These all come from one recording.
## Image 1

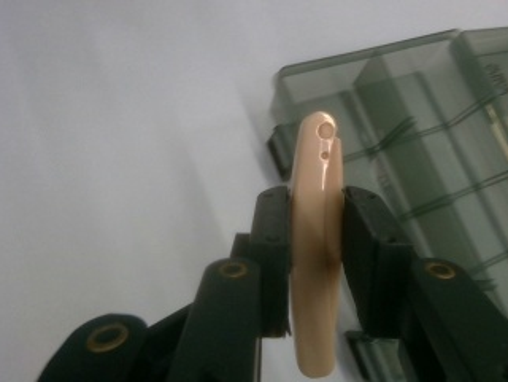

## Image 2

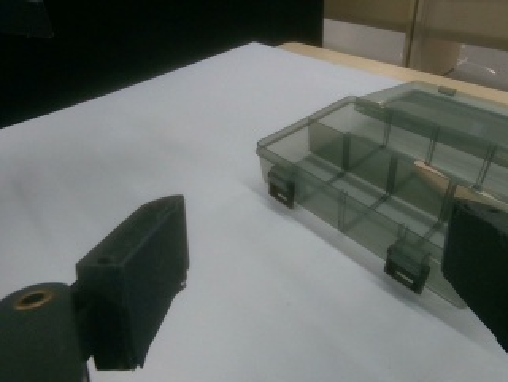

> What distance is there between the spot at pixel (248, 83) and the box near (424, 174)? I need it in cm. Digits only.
32.7
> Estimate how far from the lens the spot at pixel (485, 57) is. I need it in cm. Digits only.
200.5
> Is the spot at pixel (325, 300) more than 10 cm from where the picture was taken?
Yes
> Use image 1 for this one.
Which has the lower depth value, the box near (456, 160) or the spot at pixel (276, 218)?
spot at pixel (276, 218)
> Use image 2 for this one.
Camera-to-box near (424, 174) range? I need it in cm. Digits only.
24.5
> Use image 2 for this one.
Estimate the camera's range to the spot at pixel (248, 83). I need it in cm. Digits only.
50.7
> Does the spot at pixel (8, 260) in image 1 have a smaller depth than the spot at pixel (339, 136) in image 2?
Yes
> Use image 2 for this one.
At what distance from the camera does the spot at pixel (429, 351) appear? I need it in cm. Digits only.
18.5
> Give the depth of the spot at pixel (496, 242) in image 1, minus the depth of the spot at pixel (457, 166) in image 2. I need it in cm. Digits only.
-7.5
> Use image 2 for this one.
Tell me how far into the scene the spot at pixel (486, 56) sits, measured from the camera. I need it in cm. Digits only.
201.6
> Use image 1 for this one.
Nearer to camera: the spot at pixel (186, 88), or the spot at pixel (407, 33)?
spot at pixel (186, 88)
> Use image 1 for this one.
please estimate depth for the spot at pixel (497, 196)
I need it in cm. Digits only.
21.8
